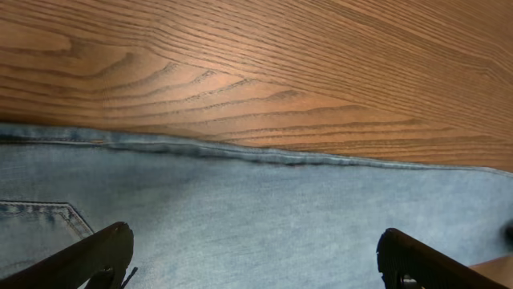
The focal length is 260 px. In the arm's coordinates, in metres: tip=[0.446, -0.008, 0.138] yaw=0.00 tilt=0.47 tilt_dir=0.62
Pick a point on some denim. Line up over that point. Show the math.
Denim: at (248, 217)
Where the gripper would land: (191, 154)
Error right in the image ≈ 0.054 m
Error up in the image ≈ -0.070 m
Image right, in the arm's axes = (cos(yaw), sin(yaw)) = (cos(0.00), sin(0.00)) = (1.000, 0.000)
Image up, in the arm's axes = (-sin(yaw), cos(yaw)) = (0.000, 1.000)
Move = error right × image right + error up × image up = 0.054 × (1.000, 0.000) + (-0.070) × (0.000, 1.000) = (0.054, -0.070) m
New position = tip + move = (0.446, -0.008) + (0.054, -0.070) = (0.500, -0.078) m
Length of the move = √(0.054² + (-0.070)²) = 0.088 m
Lined up before the move (within 0.02 m)? 0.088 ≥ 0.02, so no
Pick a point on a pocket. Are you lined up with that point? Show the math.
Pocket: at (42, 225)
Where the gripper would land: (191, 154)
Error right in the image ≈ -0.113 m
Error up in the image ≈ -0.046 m
Image right, in the arm's axes = (cos(yaw), sin(yaw)) = (cos(0.00), sin(0.00)) = (1.000, 0.000)
Image up, in the arm's axes = (-sin(yaw), cos(yaw)) = (0.000, 1.000)
Move = error right × image right + error up × image up = -0.113 × (1.000, 0.000) + (-0.046) × (0.000, 1.000) = (-0.113, -0.046) m
New position = tip + move = (0.446, -0.008) + (-0.113, -0.046) = (0.333, -0.054) m
Length of the move = √((-0.113)² + (-0.046)²) = 0.122 m
Lined up (within 0.02 m)? 0.122 ≥ 0.02, so no
